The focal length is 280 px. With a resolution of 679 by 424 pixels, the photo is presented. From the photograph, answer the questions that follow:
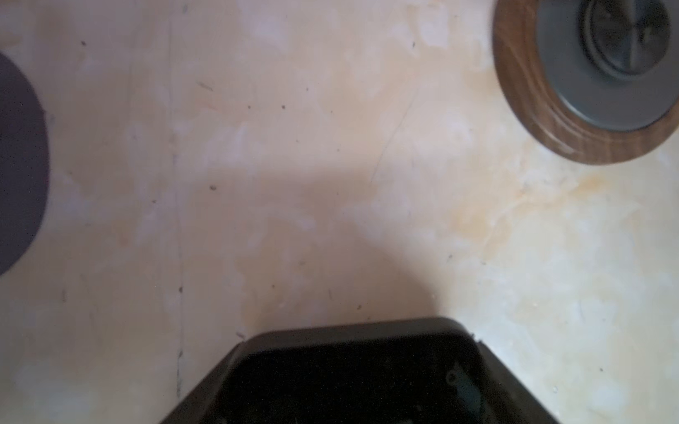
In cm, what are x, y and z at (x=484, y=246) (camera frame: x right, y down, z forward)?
(5.8, 1.3, 10.9)

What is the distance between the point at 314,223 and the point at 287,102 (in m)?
0.043

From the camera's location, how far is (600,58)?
0.097 metres

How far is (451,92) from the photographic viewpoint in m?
0.107

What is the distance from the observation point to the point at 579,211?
11.1 centimetres

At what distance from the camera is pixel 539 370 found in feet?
0.364

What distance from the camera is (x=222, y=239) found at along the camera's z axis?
0.103 meters

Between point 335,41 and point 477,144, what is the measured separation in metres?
0.067

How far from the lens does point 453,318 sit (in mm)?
108

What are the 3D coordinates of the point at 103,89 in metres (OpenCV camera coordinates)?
(-0.080, -0.039, 0.100)

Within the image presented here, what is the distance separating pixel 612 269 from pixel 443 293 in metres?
0.077

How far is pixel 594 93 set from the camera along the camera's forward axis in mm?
100

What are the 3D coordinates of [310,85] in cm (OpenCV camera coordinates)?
(-1.0, -4.4, 10.4)

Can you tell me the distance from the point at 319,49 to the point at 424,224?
74 mm

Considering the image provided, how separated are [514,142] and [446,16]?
0.055 m

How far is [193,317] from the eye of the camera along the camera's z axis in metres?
0.103

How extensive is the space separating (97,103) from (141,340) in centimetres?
7.7

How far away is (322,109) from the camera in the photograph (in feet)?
0.342
